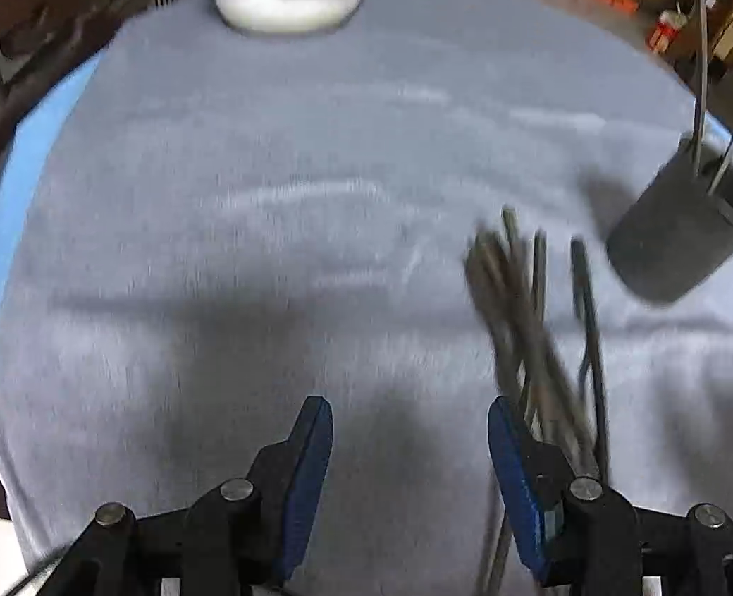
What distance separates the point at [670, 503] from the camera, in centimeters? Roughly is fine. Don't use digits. Eighteen centimetres
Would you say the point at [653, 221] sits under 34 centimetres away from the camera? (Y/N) Y
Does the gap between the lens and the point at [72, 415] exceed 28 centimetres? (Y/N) N
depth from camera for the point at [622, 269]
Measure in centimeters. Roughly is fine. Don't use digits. Twenty-six centimetres
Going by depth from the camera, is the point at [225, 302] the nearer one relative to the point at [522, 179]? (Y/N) Y
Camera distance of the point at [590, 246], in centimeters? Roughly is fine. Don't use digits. Twenty-seven centimetres
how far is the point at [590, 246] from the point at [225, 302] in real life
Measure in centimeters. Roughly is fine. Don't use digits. Twenty-four centimetres
